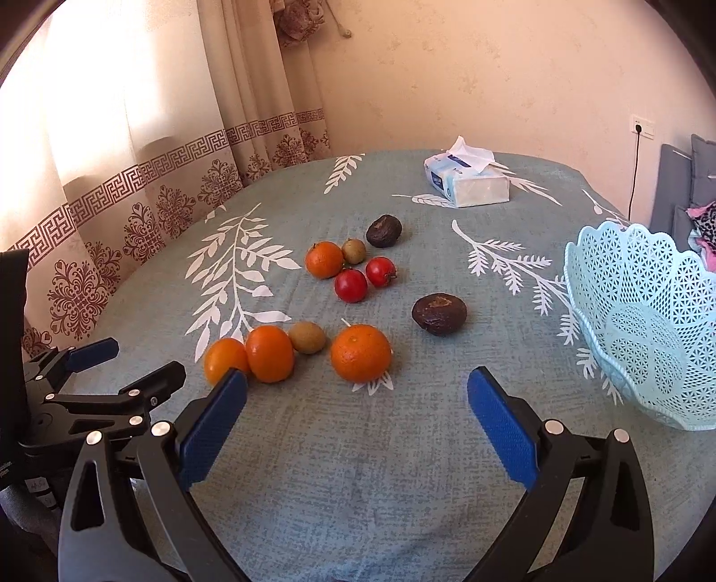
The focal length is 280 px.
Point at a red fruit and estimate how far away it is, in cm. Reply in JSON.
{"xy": [351, 285], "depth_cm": 23.6}
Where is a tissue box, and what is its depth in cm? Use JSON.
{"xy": [461, 182], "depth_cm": 32.5}
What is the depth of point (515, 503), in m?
0.09
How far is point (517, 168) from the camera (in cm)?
42.8
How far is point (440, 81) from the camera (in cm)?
81.9
